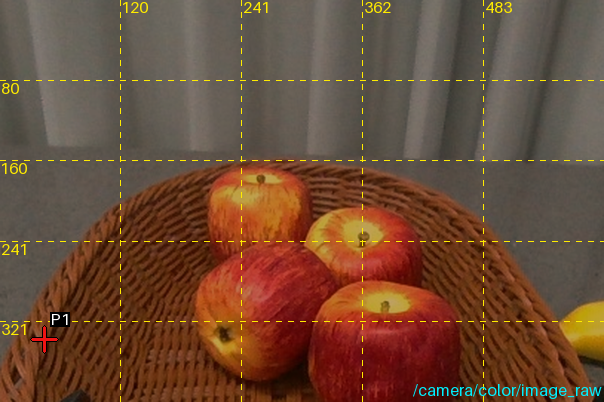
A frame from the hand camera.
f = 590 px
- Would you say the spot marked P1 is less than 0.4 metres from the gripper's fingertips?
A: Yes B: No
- A
